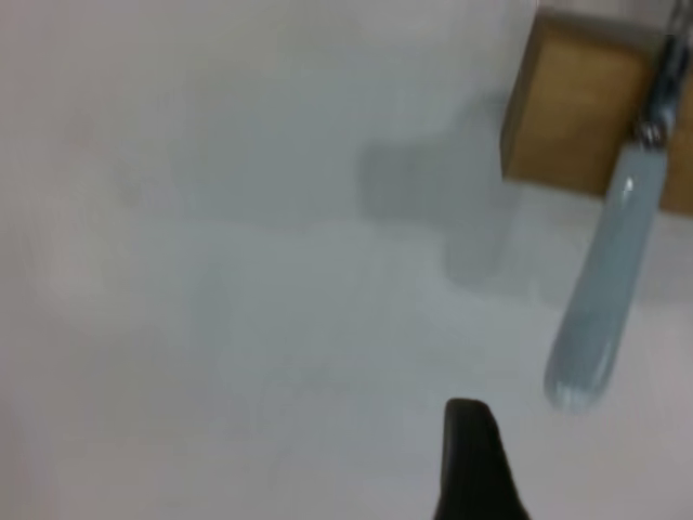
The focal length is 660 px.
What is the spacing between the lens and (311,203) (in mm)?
197

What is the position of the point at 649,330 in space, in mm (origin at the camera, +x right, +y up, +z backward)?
(90, -19, -195)

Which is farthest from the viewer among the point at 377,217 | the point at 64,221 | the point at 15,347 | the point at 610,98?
the point at 15,347

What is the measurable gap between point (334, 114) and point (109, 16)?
2.65 inches

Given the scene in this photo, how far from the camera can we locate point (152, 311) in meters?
0.228

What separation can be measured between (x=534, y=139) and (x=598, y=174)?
0.051 feet

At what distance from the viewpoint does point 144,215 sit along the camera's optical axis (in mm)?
211

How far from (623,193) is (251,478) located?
0.598 ft

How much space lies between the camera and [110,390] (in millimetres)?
250

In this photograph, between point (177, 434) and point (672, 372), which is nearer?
point (672, 372)

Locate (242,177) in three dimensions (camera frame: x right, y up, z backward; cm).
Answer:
(-3.0, 2.7, -19.8)

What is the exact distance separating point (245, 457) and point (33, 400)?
87 millimetres

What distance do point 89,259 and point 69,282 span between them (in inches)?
0.53

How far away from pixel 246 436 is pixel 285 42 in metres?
0.143

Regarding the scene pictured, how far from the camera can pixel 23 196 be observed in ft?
0.709

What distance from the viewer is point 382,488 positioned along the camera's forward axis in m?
0.246

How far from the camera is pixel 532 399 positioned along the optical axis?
21.4 cm

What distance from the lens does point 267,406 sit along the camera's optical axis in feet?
0.782

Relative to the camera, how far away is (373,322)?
213mm

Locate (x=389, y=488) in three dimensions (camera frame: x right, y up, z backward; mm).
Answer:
(18, -83, -246)

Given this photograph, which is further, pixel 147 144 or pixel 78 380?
pixel 78 380

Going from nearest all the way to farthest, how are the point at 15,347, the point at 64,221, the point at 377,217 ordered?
the point at 377,217, the point at 64,221, the point at 15,347

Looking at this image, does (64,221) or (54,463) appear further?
(54,463)
